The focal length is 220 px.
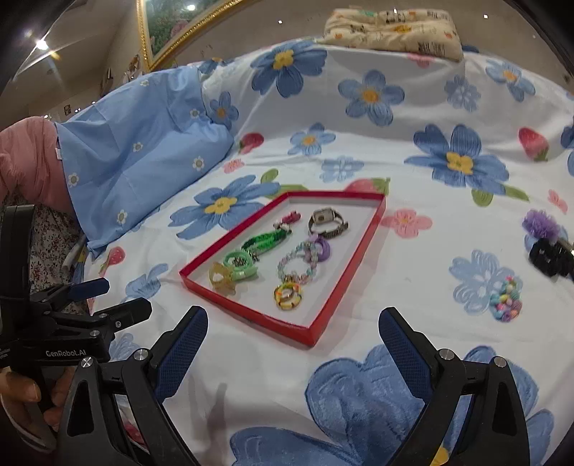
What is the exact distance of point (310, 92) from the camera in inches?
21.20

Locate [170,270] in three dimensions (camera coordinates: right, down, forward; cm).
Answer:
(-17.9, 3.7, 29.1)

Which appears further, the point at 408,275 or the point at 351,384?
the point at 408,275

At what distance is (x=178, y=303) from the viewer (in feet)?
0.760

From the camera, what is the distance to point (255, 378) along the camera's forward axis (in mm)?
155

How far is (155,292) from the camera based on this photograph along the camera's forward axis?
249 mm

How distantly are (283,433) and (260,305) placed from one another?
0.478ft

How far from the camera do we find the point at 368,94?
0.473 meters

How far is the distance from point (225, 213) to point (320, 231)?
0.786 feet

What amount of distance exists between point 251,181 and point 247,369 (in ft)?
1.662

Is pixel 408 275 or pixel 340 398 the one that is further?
pixel 408 275

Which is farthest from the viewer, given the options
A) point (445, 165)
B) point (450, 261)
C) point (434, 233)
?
point (445, 165)

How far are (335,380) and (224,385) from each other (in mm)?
89

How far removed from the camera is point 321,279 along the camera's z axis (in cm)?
25.6

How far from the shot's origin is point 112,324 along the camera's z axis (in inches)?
4.22

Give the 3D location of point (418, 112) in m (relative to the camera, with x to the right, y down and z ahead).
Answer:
(0.337, -0.357, 0.438)

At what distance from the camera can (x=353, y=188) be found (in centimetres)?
44.4
